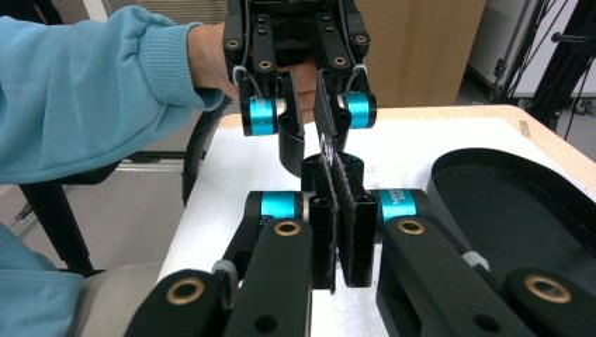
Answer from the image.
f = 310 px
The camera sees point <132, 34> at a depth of 269mm.
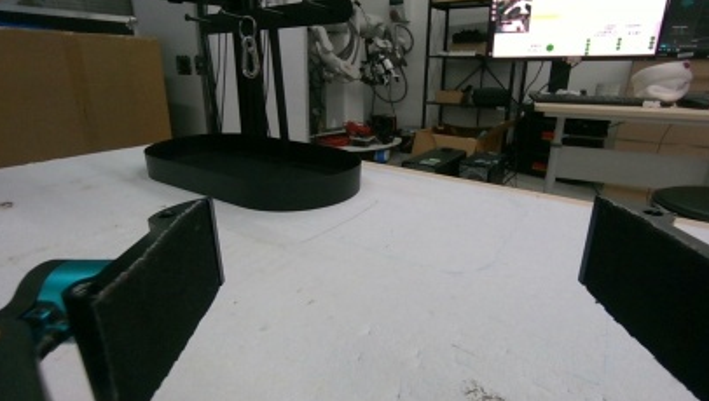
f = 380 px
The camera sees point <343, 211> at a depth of 357mm.
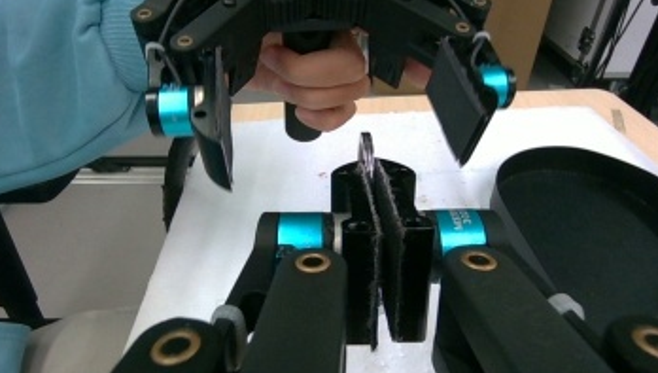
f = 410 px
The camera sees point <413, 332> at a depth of 88mm.
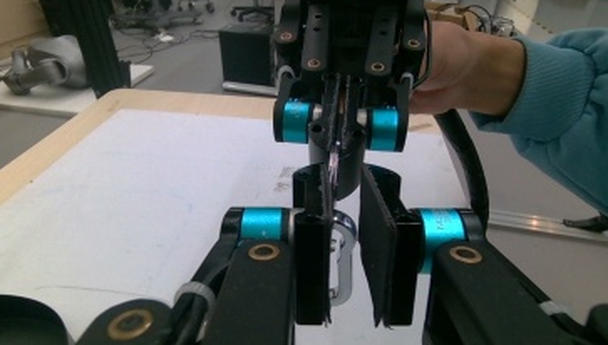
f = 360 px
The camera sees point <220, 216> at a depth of 381mm.
